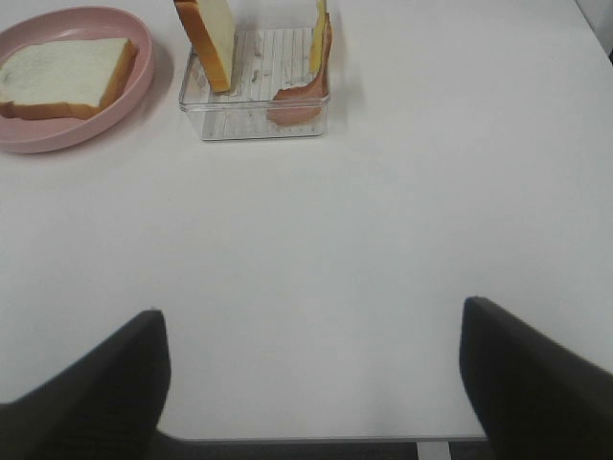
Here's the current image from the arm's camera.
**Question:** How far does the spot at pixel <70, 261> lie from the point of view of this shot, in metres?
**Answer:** 0.386 metres

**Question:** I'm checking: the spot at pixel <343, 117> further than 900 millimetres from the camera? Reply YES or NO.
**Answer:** NO

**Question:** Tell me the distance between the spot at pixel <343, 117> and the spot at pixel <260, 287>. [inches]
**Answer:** 7.5 inches

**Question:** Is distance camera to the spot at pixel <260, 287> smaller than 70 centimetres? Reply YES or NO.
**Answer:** YES

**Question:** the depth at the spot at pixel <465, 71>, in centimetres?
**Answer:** 48.4 centimetres

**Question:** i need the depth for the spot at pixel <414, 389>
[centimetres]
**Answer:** 31.3 centimetres

